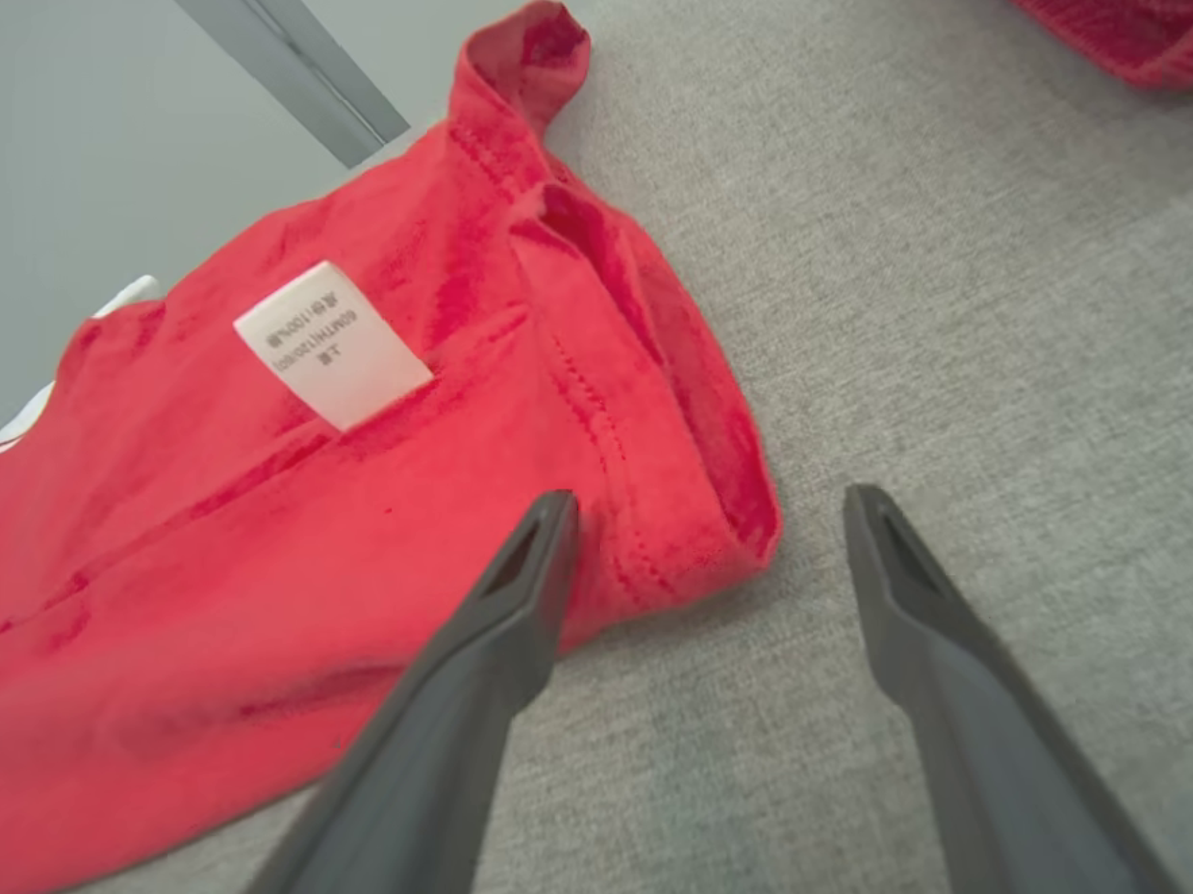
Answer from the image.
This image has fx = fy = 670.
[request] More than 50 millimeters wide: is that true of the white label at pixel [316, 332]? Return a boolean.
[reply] false
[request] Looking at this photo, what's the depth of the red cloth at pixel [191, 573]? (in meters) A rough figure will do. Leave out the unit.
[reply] 0.17
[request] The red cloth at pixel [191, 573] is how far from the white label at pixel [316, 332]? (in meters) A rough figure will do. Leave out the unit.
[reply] 0.08
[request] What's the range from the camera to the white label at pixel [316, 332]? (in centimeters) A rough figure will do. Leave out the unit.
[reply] 14
